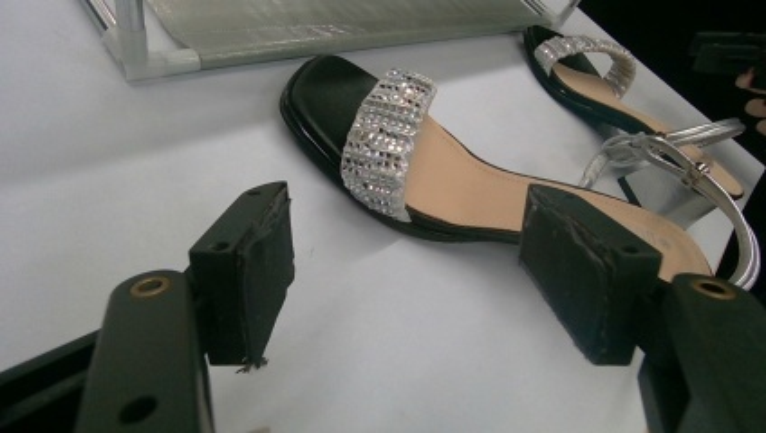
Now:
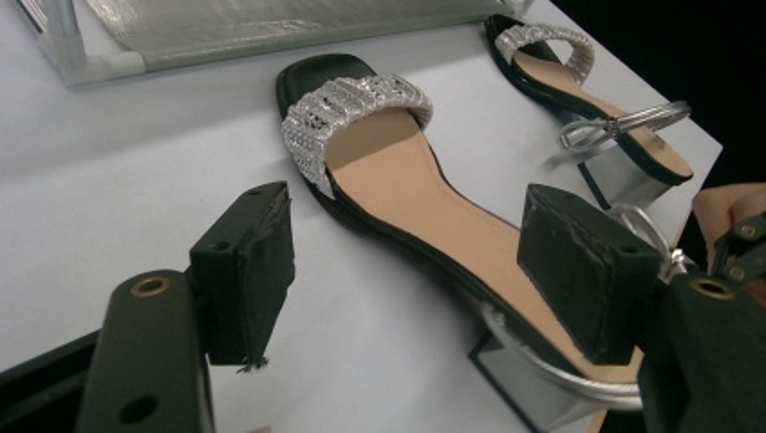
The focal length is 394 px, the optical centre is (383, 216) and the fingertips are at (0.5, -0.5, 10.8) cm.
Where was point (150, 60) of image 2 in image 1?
[206, 58]
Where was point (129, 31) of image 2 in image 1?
[186, 29]
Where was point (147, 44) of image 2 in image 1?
[203, 42]
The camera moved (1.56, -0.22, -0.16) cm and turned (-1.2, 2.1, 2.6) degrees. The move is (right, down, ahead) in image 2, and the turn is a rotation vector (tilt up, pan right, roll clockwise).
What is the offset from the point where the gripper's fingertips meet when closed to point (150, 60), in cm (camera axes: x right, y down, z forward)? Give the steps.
Same point in image 1: (206, 58)
Lens distortion: small
With the camera's turn undone = (206, 58) rotated by (1.2, -2.1, -2.6) degrees = (179, 54)
Shift in x = 179 - 150 = 29 px
Pixels from centre = 179 - 383 = -204 px
Depth = (focal length * move right - pixels from centre * move ahead) / shift = (394 * 1.56 - (-204) * (-0.16)) / 29 = (614.64 - 32.64) / 29 = 582 / 29 = 20.1 cm
Right of the camera: about -12.0 cm
Down from the camera: about -8.1 cm
Offset = (right, down, depth) - fingertips = (-12.0, -8.1, 20.1) - (0.5, -0.5, 10.8) = (-12.5, -7.6, 9.3) cm
If I closed now, would that point be between the fingertips? no
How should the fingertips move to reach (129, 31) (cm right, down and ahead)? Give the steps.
Same point in image 1: (186, 29)
Lens distortion: small
With the camera's turn undone = (186, 29) rotated by (1.2, -2.1, -2.6) degrees = (157, 25)
Shift in x = 157 - 129 = 28 px
Pixels from centre = 157 - 383 = -226 px
Depth = (focal length * move right - pixels from centre * move ahead) / shift = (394 * 1.56 - (-226) * (-0.16)) / 28 = (614.64 - 36.16) / 28 = 578.48 / 28 = 20.7 cm
Right of the camera: about -13.5 cm
Down from the camera: about -9.9 cm
Offset = (right, down, depth) - fingertips = (-13.5, -9.9, 20.7) - (0.5, -0.5, 10.8) = (-14.0, -9.4, 9.9) cm
If I closed now, would that point be between the fingertips? no
